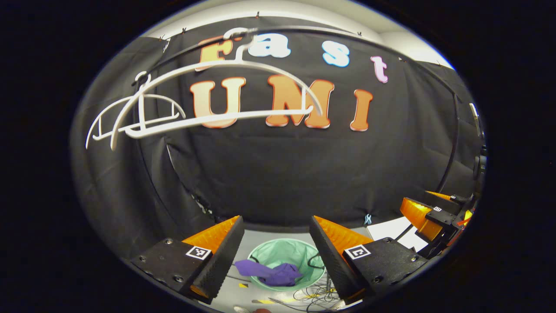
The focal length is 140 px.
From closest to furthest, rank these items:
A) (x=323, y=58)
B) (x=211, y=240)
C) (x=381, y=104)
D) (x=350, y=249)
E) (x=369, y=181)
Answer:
(x=350, y=249) → (x=211, y=240) → (x=323, y=58) → (x=381, y=104) → (x=369, y=181)

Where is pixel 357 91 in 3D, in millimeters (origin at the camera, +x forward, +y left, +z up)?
(584, -443, 420)

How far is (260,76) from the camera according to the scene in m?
0.56

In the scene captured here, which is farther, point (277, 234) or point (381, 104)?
point (277, 234)

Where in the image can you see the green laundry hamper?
(299, 254)

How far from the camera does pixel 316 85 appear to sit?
0.58m

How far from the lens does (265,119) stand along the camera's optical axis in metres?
0.68

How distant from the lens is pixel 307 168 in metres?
0.82

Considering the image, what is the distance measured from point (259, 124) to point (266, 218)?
0.86m

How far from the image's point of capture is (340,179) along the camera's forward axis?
86.2 cm

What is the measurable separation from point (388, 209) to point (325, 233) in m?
1.56

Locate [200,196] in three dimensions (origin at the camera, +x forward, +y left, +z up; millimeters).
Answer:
(956, 614, -345)

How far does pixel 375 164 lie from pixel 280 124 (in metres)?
0.73

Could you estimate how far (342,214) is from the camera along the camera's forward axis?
1.05 metres

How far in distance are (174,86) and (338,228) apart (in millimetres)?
997

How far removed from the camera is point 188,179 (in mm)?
866

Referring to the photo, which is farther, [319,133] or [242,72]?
[319,133]

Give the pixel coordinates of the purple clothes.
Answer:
(269, 272)

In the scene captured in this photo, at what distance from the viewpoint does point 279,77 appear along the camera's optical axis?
0.56 m
